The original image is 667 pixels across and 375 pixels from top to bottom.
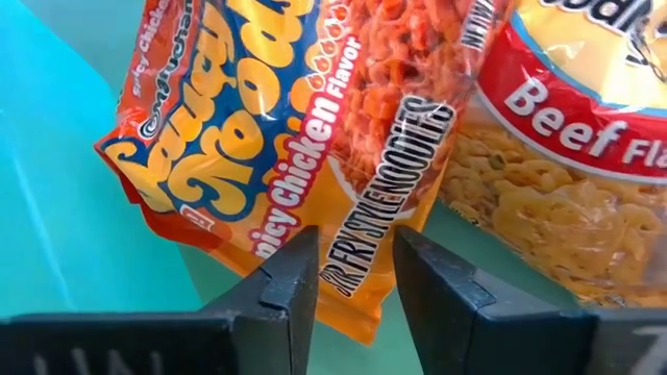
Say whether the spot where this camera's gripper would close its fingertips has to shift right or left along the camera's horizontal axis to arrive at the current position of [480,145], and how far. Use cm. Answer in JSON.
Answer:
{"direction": "right", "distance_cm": 3.4}

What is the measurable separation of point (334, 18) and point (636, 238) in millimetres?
101

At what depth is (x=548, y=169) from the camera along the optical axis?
95 millimetres

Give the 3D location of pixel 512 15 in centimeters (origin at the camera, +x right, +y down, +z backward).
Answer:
(4.7, -4.4, -8.6)

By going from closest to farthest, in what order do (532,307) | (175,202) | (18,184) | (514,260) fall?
(532,307)
(18,184)
(175,202)
(514,260)

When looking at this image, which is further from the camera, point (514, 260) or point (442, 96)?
point (514, 260)

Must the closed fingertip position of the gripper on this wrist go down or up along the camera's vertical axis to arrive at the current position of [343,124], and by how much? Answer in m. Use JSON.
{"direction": "up", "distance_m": 0.035}

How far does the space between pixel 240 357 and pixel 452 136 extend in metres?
0.076

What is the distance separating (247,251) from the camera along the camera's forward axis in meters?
0.108

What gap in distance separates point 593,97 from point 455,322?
67 mm

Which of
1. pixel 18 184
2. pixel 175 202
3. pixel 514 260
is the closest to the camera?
pixel 18 184

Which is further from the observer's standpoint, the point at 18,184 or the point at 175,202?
the point at 175,202

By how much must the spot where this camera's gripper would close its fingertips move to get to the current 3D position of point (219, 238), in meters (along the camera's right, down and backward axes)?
(-0.046, -0.002, 0.000)

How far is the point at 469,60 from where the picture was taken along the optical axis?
0.276 feet

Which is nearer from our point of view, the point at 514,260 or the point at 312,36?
the point at 312,36

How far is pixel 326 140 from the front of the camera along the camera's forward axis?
9.1 cm

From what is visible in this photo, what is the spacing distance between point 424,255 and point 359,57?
0.054m

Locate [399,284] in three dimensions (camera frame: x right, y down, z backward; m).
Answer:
(0.020, 0.028, -0.097)

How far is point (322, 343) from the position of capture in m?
0.126

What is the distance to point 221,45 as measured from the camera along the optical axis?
0.093 metres

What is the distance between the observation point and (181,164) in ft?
0.325

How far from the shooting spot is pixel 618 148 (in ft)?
0.278

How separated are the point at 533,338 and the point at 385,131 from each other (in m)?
0.058

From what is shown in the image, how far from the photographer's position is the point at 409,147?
89 millimetres

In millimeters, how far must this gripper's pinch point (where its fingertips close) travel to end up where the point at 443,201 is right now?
39

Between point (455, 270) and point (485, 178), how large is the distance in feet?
0.145

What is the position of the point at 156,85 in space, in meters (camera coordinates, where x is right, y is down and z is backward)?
(-0.056, -0.033, -0.108)
